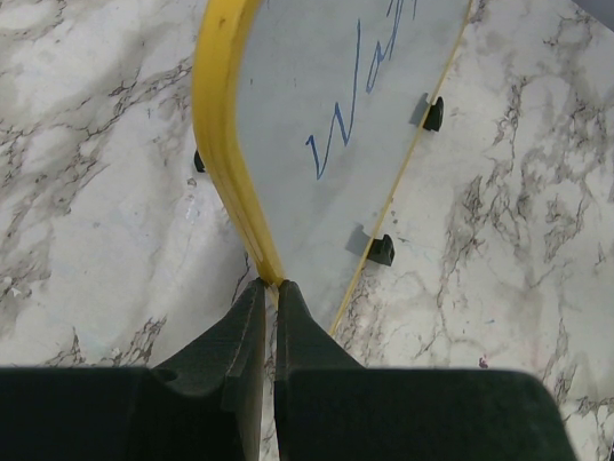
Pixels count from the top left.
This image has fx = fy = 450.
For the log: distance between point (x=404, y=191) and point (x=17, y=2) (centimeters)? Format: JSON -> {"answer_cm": 34.4}
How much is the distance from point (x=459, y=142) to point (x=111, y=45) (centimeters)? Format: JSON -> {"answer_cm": 31.5}
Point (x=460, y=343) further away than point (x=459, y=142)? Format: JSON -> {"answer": false}
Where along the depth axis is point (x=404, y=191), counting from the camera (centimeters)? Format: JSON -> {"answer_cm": 39.4}
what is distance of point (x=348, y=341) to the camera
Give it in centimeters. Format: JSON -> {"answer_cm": 34.2}
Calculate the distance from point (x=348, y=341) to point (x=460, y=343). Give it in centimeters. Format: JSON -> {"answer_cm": 9.9}
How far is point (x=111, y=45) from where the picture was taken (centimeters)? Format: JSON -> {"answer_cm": 35.1}
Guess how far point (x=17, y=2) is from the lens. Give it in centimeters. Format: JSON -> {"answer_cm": 33.8}
